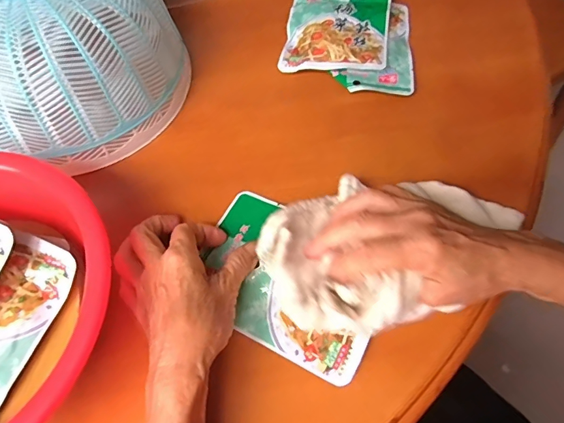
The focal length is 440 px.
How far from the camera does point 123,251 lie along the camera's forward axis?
331 millimetres

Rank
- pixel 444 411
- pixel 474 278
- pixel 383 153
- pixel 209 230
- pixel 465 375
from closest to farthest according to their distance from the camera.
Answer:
pixel 474 278 → pixel 209 230 → pixel 383 153 → pixel 444 411 → pixel 465 375

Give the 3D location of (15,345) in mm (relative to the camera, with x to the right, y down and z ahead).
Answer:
(-181, 91, 289)

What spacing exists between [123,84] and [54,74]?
5.6 cm

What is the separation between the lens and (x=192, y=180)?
1.374ft

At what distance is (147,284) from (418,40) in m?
0.388

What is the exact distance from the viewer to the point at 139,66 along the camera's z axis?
0.384 m

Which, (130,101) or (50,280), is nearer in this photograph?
(50,280)

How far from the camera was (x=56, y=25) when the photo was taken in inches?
13.22

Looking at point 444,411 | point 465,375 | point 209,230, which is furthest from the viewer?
point 465,375

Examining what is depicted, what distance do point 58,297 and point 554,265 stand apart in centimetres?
34.4

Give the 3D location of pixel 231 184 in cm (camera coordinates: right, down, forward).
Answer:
(-4.9, -2.6, 41.5)

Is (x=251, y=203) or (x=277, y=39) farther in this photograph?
(x=277, y=39)

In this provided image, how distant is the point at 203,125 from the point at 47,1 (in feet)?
0.559

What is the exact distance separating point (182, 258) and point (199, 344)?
2.47 inches

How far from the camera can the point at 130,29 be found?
14.66 inches

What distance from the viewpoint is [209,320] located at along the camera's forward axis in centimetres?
28.0

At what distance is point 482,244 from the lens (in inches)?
11.68

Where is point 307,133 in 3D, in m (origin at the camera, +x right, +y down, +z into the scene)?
(0.025, -0.077, 0.431)

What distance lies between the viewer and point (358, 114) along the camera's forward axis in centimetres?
43.2

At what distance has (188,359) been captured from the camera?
0.861 feet

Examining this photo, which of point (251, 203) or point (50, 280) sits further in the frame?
point (251, 203)

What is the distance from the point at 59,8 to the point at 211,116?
166 mm
